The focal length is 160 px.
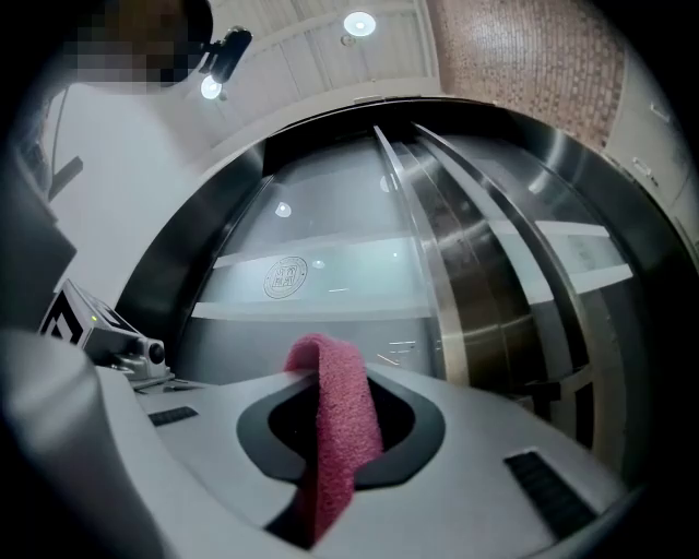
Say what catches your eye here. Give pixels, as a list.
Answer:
- cloth [343,427]

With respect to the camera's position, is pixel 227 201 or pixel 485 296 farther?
pixel 227 201

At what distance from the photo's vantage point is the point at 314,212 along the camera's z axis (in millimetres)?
533

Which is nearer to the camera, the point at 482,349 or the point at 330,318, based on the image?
the point at 482,349

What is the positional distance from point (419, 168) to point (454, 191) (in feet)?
0.645

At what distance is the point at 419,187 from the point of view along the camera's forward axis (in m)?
0.464

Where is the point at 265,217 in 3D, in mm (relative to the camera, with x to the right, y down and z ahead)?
(-338, -252, 603)

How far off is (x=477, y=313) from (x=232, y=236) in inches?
33.33

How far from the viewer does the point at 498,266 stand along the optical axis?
10.76 inches

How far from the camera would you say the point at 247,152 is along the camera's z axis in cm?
76.6

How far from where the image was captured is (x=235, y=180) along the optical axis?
2.306 ft

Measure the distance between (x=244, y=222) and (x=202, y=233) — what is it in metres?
0.187

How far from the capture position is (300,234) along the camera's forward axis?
483 mm

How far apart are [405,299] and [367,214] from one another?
0.919 ft

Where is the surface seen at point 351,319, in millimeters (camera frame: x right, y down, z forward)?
(4, 76, 309)

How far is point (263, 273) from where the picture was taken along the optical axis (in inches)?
17.02

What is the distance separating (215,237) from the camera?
23.93 inches

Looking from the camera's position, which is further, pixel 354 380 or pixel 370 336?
pixel 370 336
